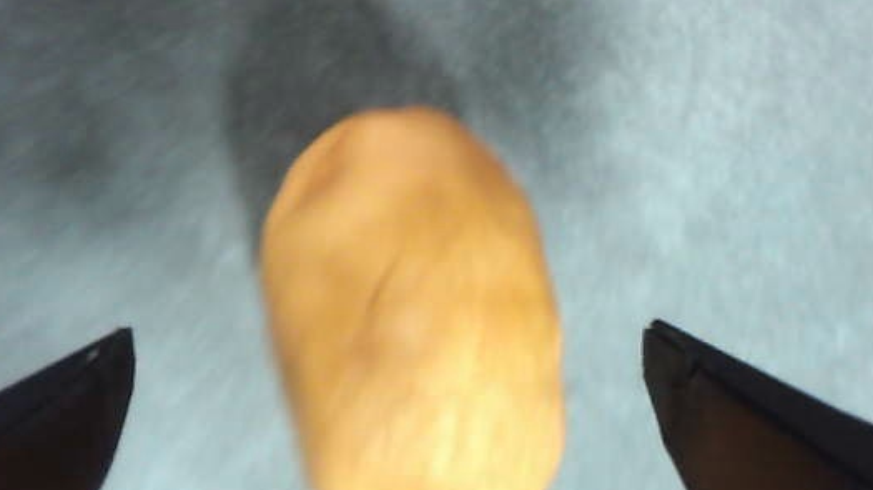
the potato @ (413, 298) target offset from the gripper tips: 0.1 inches to the right, then 0.4 inches up, then 0.1 inches back
